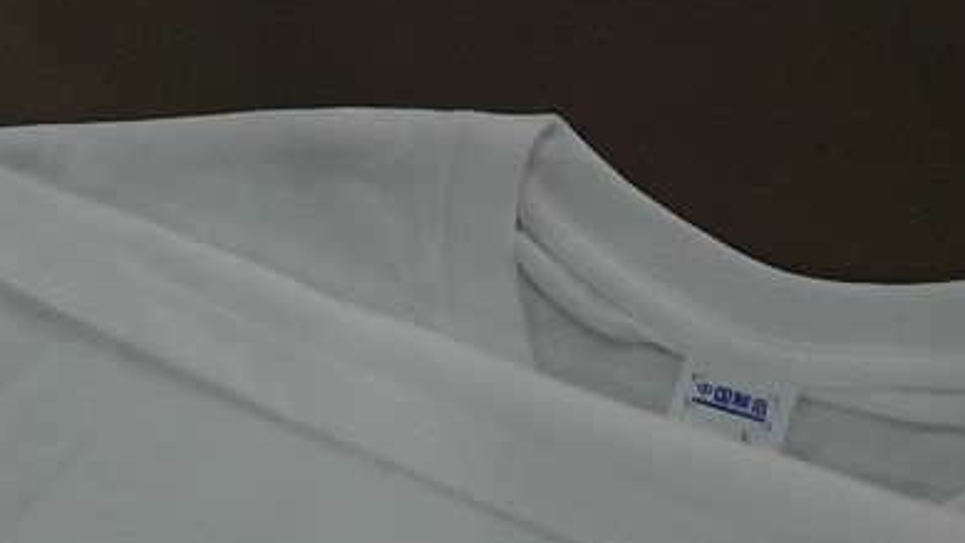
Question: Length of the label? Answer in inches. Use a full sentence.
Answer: Measured along its longest side, the label is about 1.2 inches.

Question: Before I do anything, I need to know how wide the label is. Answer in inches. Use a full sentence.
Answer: The span of the label from edge to edge is 0.7 inches.

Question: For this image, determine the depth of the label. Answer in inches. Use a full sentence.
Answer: The estimated depth of the label from the camera is 12.1 inches.

